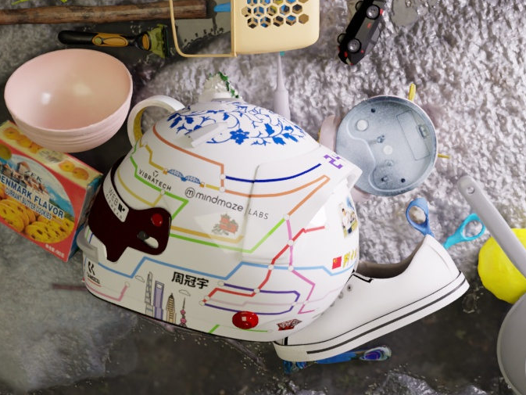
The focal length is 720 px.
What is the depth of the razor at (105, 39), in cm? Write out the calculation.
Opposite edges: (59, 41), (167, 41)
Real span across the view ≈ 13.5 cm
Span in the image = 167 - 59 = 108 px
Distance from the camera = focal length × real span / span in the image = 720 × 13.5 / 108 = 90.0 cm
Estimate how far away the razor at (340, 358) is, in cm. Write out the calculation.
Opposite edges: (283, 368), (391, 351)
Real span across the view ≈ 13.8 cm
Span in the image = √((391 - 283)² + (368 - 351)²) = 109 px
Distance from the camera = focal length × real span / span in the image = 720 × 13.8 / 109 = 91.2 cm
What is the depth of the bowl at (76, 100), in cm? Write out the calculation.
Opposite edges: (3, 94), (132, 94)
Real span across the view ≈ 15.8 cm
Span in the image = 132 - 3 = 129 px
Distance from the camera = focal length × real span / span in the image = 720 × 15.8 / 129 = 88.2 cm
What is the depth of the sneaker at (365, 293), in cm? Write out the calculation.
Opposite edges: (274, 347), (456, 264)
Real span across the view ≈ 23.9 cm
Span in the image = √((456 - 274)² + (347 - 264)²) = 200 px
Distance from the camera = focal length × real span / span in the image = 720 × 23.9 / 200 = 86.0 cm
